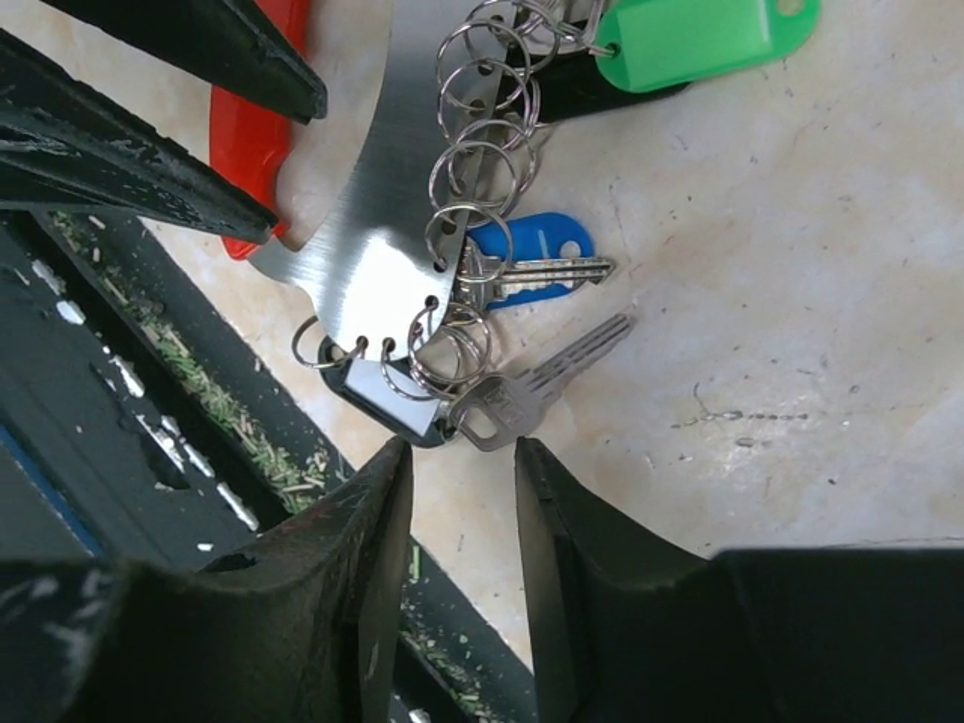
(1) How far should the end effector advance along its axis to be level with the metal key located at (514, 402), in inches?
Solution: 0.7 inches along the approach axis.
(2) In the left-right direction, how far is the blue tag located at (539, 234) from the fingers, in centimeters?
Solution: Approximately 1.9 centimeters to the right.
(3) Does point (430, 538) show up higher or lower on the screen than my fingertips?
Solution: In the shot, point (430, 538) appears lower than the fingertips.
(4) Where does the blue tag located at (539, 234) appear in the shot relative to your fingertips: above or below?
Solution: In the shot, the blue tag located at (539, 234) is above the fingertips.
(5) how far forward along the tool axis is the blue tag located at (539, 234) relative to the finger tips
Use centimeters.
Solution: 4.3 centimeters along the approach axis.
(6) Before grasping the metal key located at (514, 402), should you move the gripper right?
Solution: yes
